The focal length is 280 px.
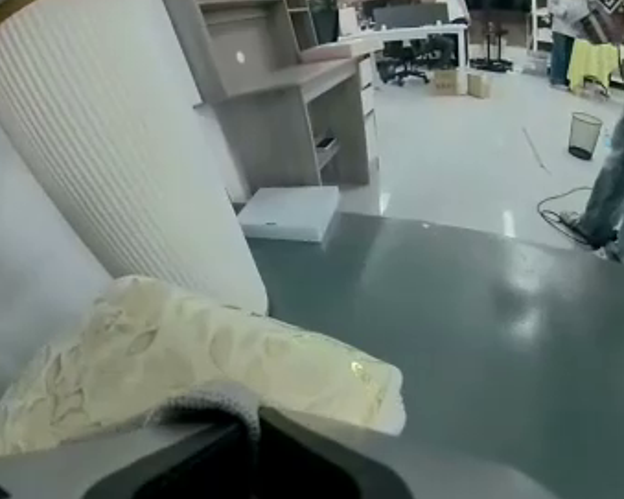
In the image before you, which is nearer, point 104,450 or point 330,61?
point 104,450

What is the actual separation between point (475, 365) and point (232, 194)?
105.2 cm

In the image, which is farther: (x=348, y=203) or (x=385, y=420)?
(x=348, y=203)

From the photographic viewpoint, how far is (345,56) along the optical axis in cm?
112.0

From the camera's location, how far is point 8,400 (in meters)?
0.112

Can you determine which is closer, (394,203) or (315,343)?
(315,343)

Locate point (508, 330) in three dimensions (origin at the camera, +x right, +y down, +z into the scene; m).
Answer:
(0.441, 0.168, 0.558)

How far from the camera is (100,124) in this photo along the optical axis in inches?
10.61

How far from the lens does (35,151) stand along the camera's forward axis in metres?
0.250

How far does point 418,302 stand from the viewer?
0.652 m

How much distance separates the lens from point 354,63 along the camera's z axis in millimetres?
1208

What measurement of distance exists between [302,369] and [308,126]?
36.29 inches

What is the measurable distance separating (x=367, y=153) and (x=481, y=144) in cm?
107.1

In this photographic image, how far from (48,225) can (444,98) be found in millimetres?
3670

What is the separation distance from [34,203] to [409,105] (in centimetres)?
328.7

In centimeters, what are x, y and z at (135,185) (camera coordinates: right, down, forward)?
(-23.9, -9.4, 33.1)

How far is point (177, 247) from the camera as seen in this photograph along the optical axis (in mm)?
409

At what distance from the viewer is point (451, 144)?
6.628ft

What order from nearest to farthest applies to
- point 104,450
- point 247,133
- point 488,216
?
1. point 104,450
2. point 247,133
3. point 488,216

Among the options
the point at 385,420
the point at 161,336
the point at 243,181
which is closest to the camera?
the point at 385,420

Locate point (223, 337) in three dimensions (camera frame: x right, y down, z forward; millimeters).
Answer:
(-48, 49, 142)

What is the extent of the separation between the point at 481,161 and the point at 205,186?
195.7cm

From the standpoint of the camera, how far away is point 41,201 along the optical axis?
20.51 inches
